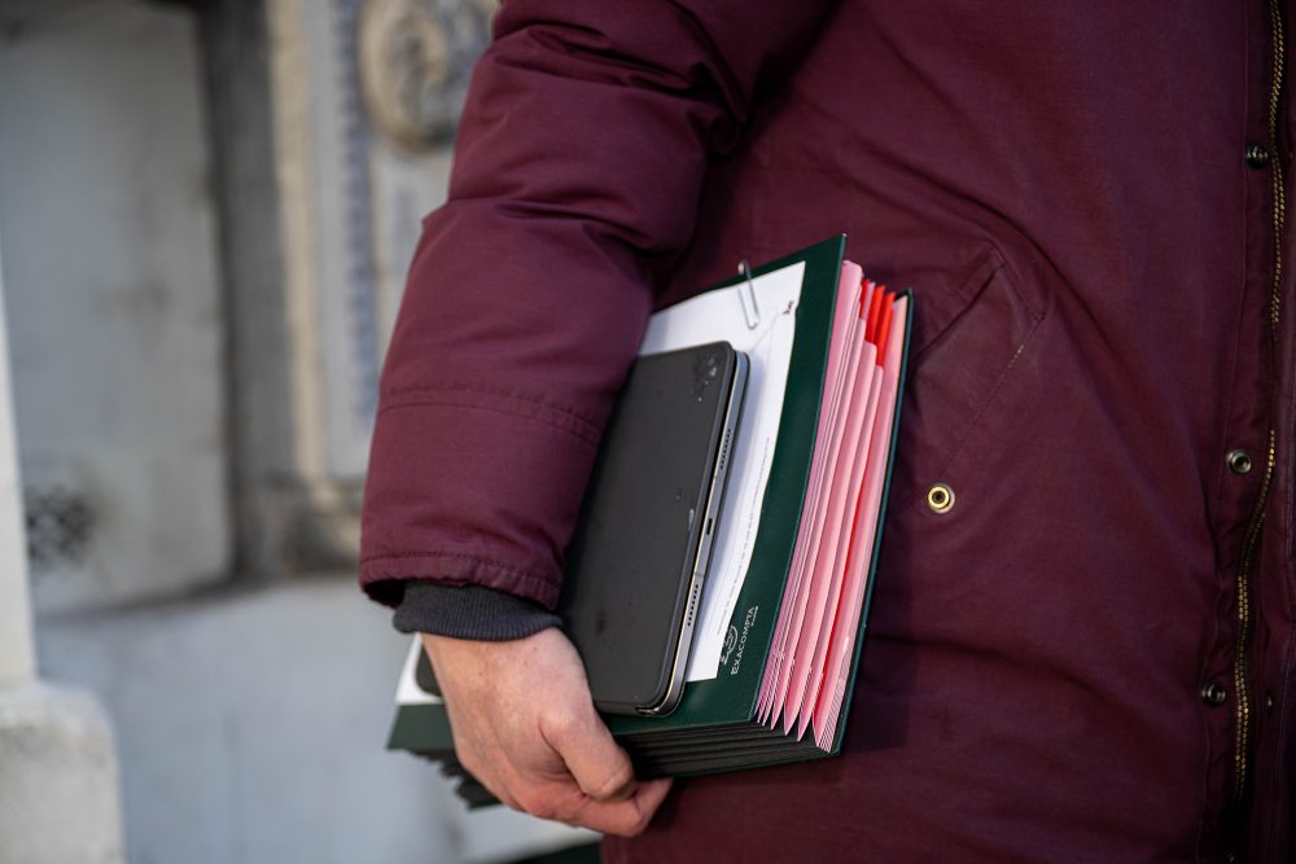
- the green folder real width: 0.29 meters
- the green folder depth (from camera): 1.13 meters
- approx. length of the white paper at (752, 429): 0.28 meters
